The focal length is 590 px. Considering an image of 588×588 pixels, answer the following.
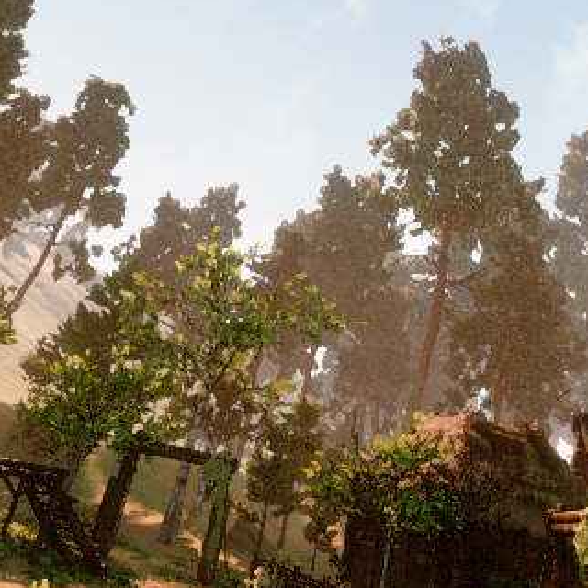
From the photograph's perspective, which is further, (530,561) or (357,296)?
(357,296)

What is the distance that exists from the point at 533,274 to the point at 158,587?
2110 inches

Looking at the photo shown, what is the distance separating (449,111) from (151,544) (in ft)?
178

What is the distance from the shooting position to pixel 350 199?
70173 millimetres

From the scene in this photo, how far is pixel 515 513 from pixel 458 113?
55748mm

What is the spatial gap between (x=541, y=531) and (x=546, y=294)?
4513 centimetres

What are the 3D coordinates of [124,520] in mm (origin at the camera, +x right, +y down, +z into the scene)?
(-8336, 10846, 32121)

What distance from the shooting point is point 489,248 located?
6533cm

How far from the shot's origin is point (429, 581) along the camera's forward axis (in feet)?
57.3

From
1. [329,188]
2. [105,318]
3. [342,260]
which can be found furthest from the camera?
[329,188]

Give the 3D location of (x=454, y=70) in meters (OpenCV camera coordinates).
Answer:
(19.68, -27.41, 67.15)

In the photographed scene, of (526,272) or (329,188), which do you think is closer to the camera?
(526,272)

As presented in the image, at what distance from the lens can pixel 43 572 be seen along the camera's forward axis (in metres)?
14.6

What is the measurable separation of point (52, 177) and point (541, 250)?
4797cm

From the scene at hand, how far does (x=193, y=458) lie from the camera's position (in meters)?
20.7

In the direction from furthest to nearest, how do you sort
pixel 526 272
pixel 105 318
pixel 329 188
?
pixel 329 188 → pixel 526 272 → pixel 105 318

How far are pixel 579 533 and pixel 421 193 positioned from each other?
1827 inches

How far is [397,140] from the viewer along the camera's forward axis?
59769 mm

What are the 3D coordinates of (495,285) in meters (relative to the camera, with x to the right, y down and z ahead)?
(20.50, -1.28, 59.23)

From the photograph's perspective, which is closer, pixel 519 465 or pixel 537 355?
pixel 519 465

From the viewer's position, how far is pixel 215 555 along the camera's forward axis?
20.9 metres

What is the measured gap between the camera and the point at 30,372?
5042cm

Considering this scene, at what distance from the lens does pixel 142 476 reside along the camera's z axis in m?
43.0
